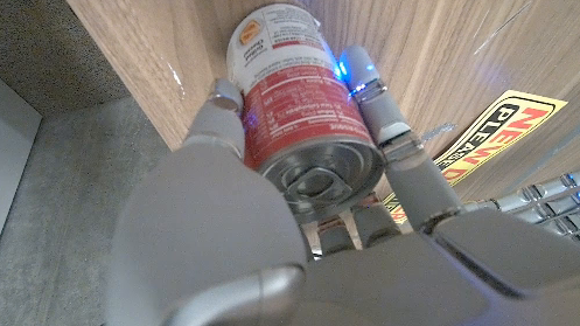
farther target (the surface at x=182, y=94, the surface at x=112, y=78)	The surface at x=112, y=78
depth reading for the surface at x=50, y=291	701 millimetres
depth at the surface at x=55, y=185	907 millimetres
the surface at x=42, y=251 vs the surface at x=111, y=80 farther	The surface at x=111, y=80
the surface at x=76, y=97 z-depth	1086 millimetres
